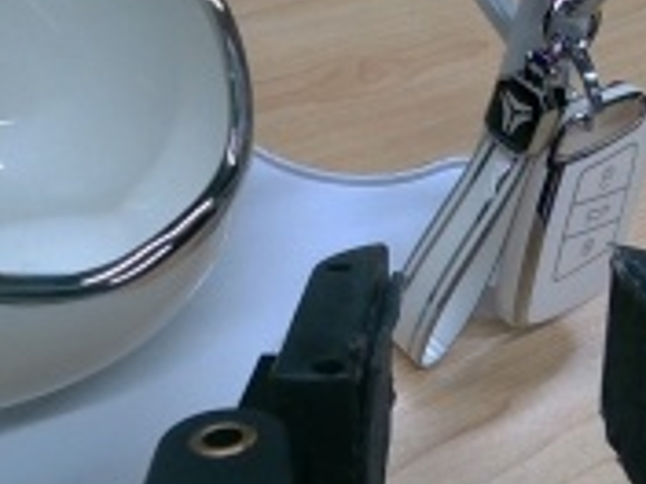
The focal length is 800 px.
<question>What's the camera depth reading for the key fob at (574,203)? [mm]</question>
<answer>~202 mm</answer>
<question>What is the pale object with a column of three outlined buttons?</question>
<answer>A key fob</answer>
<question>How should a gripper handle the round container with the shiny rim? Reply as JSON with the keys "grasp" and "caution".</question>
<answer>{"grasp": "Close the jaws gently over the rim, with one on the inside and one on the outside.", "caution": "Use light force, because the smooth surface could slip or get scratched."}</answer>
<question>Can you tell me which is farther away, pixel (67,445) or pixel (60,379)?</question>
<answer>pixel (67,445)</answer>
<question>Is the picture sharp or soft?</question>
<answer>The picture is rather soft, with fine details slightly blurred.</answer>
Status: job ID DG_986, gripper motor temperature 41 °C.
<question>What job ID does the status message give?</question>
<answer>The job ID is DG_986.</answer>
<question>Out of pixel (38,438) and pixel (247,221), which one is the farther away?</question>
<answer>pixel (247,221)</answer>
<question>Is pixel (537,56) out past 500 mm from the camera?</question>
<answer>no</answer>
